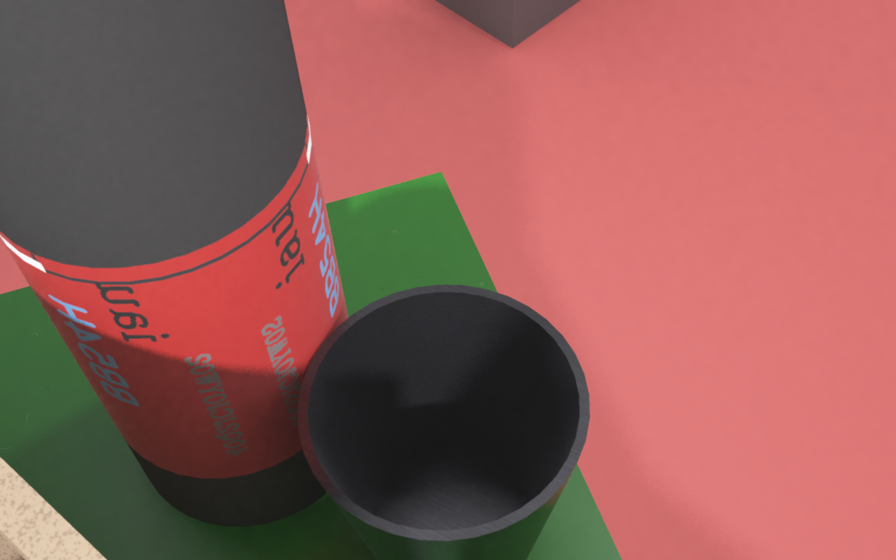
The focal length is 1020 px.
Compute the norm of the vector from the cup at (444, 423) to the spot at (156, 440).
A: 104 mm
B: 171 mm
A: 104 mm
is the cup at (444, 423) further away than 200 mm from cam
A: Yes
B: No
A: Yes
In this picture, how far from the camera is the spot at (546, 248)?
A: 1496 mm
B: 2607 mm
A: 1496 mm
So which is further, the spot at (216, 88) or the spot at (362, 355)?
A: the spot at (216, 88)
B: the spot at (362, 355)
B: the spot at (362, 355)
Which one is closer to the lens, the spot at (190, 450) or the spot at (211, 72), in this image?
A: the spot at (211, 72)
B: the spot at (190, 450)
A: the spot at (211, 72)
Estimate the distance from the camera to the spot at (451, 243).
A: 1857 mm
B: 220 mm
C: 912 mm
D: 447 mm
D: 447 mm
What is the depth value of the spot at (156, 440)?
A: 323 mm
B: 149 mm
A: 323 mm
How distant is the spot at (211, 72) from the spot at (216, 88) (millimetres)?
5 mm.
